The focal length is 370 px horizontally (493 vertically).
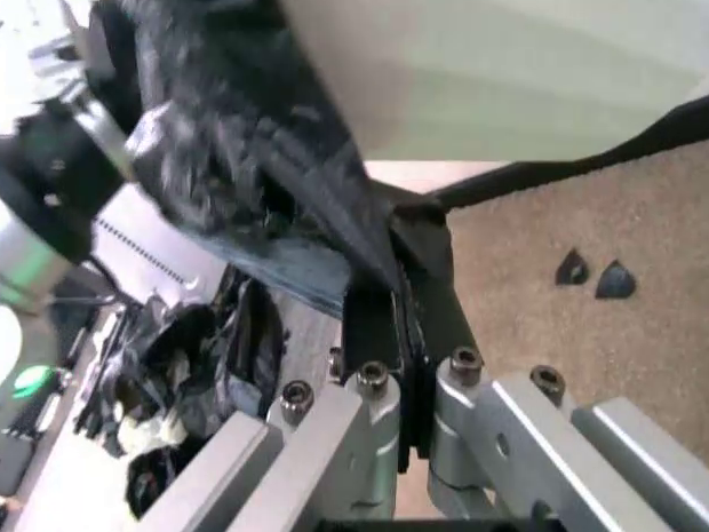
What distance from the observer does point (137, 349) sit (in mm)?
994

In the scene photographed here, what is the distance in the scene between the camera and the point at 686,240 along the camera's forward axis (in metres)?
0.476

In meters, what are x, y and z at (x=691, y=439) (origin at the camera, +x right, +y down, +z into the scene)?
(0.363, 0.141, 0.395)

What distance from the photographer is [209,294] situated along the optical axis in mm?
1253

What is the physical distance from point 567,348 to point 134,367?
3.333 feet

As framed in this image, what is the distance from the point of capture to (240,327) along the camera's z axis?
2.925 ft

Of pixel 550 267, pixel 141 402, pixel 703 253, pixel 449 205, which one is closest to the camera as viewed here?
pixel 703 253

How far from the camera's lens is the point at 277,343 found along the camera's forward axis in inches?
36.91

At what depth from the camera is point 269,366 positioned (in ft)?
2.923

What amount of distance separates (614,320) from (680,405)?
103 millimetres

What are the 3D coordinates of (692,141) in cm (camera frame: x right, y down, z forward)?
(47.0, -13.0, 51.3)

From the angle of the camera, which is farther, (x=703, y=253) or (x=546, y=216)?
(x=546, y=216)

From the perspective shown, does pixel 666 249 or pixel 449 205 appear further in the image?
pixel 449 205

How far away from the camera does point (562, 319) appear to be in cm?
53.7

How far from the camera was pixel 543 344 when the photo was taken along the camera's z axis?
538 millimetres

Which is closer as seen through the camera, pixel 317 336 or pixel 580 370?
pixel 580 370

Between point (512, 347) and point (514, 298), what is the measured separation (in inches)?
2.58

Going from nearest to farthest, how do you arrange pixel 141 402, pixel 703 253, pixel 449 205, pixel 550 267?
1. pixel 703 253
2. pixel 550 267
3. pixel 449 205
4. pixel 141 402

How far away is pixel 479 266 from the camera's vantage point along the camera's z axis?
670 mm

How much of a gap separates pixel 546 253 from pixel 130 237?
1.095 m

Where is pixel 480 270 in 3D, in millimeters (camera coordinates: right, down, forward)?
(226, 6, 665)

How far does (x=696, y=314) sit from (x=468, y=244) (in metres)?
0.337

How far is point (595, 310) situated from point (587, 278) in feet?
0.136
